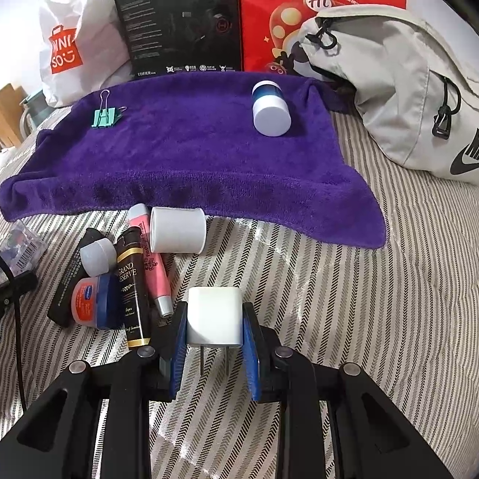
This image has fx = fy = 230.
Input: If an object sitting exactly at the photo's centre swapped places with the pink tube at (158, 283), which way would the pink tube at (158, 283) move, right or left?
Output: right
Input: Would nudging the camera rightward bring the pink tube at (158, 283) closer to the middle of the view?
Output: no
